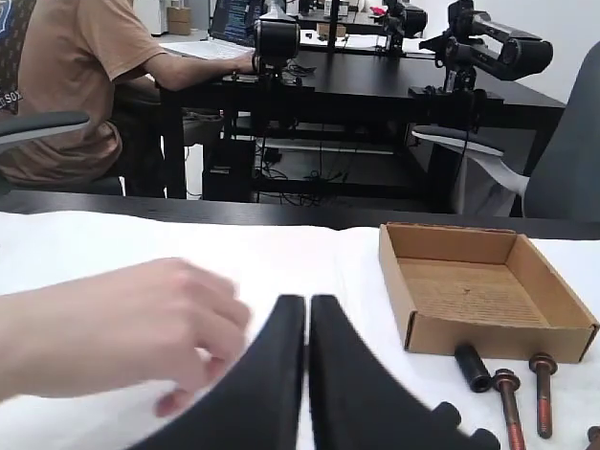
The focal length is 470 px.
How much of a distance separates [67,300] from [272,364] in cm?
18.6

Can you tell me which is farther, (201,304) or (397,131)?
(397,131)

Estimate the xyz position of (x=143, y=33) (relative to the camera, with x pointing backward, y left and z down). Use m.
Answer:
(-1.174, 0.394, -0.482)

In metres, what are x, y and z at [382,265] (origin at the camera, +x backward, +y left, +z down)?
(-0.491, -0.085, 0.042)

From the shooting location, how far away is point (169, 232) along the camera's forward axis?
21.10 inches

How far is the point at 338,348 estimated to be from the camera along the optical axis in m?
0.090

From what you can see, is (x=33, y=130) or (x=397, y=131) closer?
(x=33, y=130)

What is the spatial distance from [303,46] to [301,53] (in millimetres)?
147

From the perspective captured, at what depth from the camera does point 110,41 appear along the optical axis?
115.5 cm

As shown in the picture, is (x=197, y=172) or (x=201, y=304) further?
(x=197, y=172)

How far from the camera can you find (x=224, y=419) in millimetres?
67

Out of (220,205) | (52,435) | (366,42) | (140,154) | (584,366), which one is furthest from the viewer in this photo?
(366,42)

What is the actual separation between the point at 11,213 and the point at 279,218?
12.08 inches

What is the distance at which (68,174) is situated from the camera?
1.317m

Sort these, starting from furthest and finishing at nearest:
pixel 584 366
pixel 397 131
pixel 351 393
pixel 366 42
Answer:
pixel 397 131 → pixel 366 42 → pixel 584 366 → pixel 351 393

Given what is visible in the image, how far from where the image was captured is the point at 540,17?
152.3cm

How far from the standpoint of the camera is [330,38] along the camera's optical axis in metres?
2.030

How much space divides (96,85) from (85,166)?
0.229 metres

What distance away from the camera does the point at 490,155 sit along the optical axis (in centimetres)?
128.4

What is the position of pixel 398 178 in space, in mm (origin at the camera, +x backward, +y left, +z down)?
(-2465, -517, -244)

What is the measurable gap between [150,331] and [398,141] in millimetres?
2936

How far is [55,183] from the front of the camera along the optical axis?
1318 millimetres

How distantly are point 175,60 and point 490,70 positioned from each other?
0.783m
